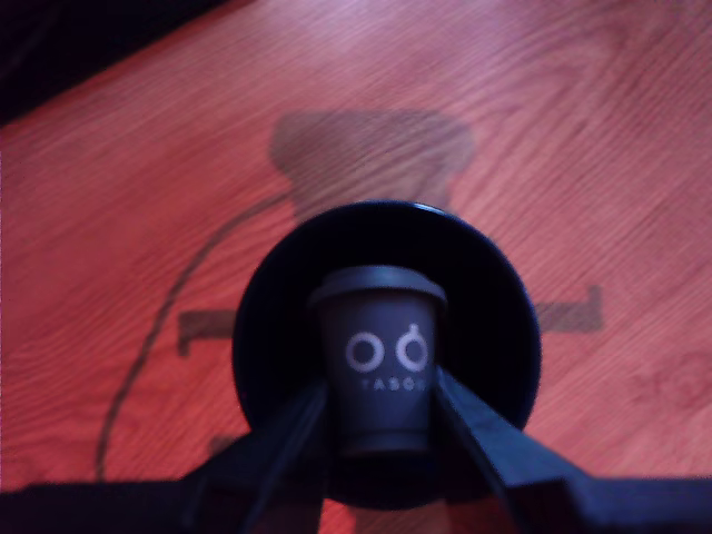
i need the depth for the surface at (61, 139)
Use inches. 10.4
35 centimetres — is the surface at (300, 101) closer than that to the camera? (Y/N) Y.
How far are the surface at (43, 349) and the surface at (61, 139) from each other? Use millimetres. 108
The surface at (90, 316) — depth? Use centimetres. 24.5
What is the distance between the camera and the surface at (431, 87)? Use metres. 0.257
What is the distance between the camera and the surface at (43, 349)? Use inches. 9.6
